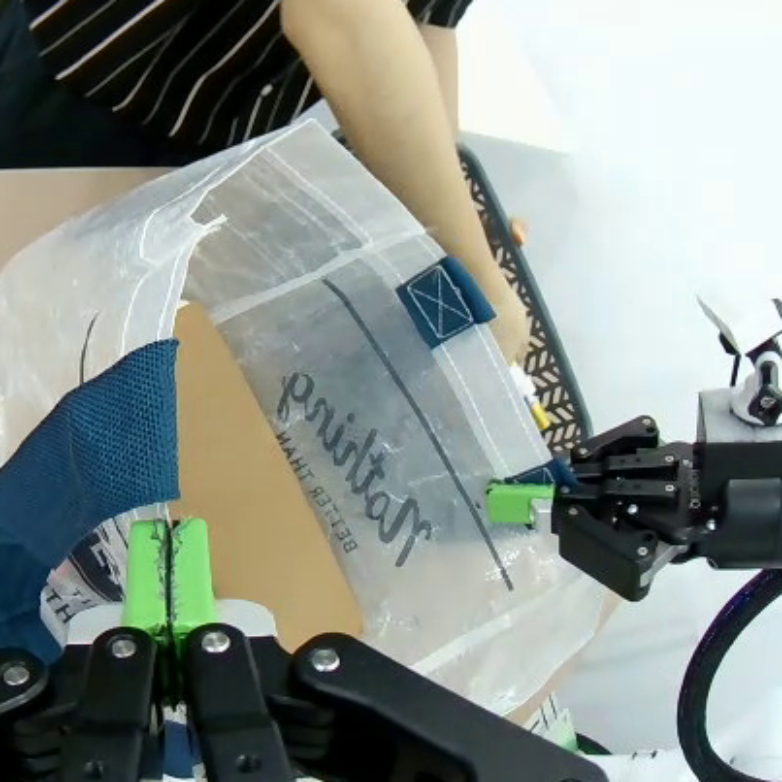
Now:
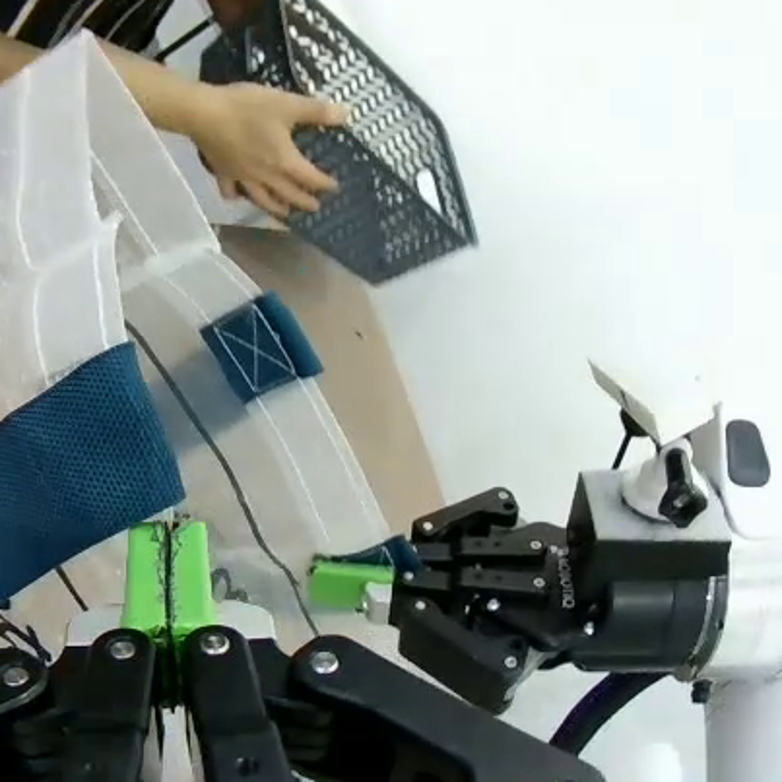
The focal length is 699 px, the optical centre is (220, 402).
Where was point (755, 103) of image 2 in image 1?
out of view
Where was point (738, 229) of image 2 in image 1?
out of view
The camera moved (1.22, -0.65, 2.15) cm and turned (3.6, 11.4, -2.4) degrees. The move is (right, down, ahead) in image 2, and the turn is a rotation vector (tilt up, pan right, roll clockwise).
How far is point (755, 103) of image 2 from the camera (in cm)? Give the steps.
Match in image 1: out of view, so can't triangulate
Estimated depth: about 83.2 cm
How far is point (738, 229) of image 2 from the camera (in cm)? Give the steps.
Match in image 1: out of view, so can't triangulate
Estimated depth: about 89.4 cm
